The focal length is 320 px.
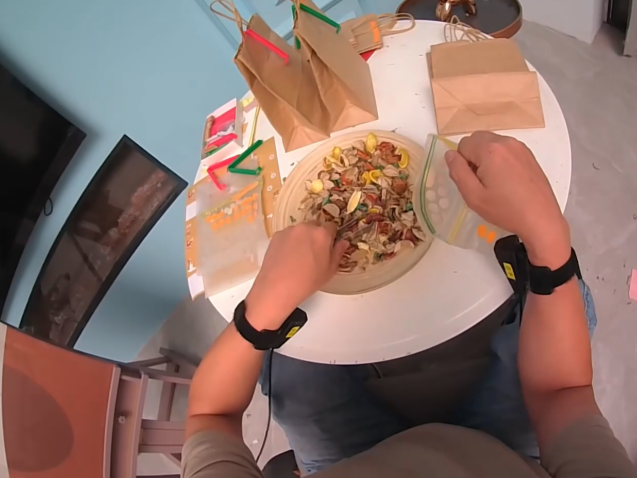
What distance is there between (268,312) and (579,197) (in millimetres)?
1110

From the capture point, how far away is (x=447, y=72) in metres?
0.540

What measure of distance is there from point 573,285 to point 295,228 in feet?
1.117

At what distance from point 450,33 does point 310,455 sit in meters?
0.960

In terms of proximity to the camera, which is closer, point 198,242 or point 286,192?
point 286,192

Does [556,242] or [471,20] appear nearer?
[556,242]

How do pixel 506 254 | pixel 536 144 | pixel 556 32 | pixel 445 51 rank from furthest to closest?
pixel 556 32
pixel 445 51
pixel 536 144
pixel 506 254

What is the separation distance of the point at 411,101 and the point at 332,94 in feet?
0.552

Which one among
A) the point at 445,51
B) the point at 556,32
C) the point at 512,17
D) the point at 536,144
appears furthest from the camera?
the point at 556,32

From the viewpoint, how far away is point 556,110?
433 millimetres

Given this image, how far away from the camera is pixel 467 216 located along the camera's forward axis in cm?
31.0

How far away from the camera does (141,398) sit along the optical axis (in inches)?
31.78

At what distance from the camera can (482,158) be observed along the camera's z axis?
0.264 m

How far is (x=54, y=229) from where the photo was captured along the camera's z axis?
36.66 inches

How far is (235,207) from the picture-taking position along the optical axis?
2.250ft

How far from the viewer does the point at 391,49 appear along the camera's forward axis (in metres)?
0.685

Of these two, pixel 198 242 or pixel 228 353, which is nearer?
pixel 228 353

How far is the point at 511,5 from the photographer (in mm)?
788

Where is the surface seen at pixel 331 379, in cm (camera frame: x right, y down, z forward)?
(2.1, 25.8, 53.9)

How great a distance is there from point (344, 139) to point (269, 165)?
0.662 feet

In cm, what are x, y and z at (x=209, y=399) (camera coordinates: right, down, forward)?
(-15.5, 22.6, 38.4)

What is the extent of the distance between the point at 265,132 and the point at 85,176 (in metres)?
0.719

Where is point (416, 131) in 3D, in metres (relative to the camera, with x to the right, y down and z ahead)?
(0.186, -0.204, 0.559)
